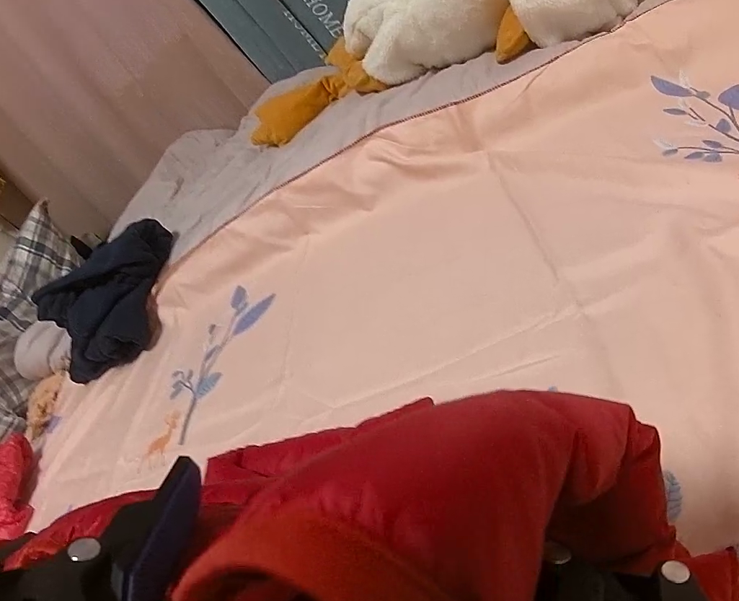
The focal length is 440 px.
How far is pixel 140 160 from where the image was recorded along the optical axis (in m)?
1.305

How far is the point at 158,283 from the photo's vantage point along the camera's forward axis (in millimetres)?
661

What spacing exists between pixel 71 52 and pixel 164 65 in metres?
0.346

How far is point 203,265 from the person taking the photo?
2.021ft

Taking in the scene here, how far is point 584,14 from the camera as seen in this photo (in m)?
0.403

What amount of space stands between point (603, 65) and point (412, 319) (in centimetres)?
36.2

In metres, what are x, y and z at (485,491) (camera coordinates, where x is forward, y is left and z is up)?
(0.065, -0.019, -0.030)

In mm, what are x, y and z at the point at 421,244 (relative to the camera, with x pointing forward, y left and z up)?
(418, -49, 54)

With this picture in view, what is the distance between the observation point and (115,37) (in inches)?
39.73

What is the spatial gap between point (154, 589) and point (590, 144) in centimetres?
44.5

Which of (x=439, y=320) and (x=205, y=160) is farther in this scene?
(x=205, y=160)

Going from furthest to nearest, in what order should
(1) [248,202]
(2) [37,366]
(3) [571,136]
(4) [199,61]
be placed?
1. (4) [199,61]
2. (2) [37,366]
3. (1) [248,202]
4. (3) [571,136]

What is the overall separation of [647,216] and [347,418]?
0.270 m

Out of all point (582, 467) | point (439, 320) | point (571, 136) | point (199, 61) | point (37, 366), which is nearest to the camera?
point (582, 467)

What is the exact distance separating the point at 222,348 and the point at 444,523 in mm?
483

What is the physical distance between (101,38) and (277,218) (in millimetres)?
1083

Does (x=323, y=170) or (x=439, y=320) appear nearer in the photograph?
(x=439, y=320)

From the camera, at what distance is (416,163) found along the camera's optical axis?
18.78 inches

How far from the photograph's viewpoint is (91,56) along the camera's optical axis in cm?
103.7

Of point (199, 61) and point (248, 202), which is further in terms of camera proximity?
point (199, 61)

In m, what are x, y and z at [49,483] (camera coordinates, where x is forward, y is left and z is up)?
(0.550, 0.530, -0.296)

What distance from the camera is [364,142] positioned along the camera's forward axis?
1.639 feet

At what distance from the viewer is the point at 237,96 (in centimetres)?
118.8
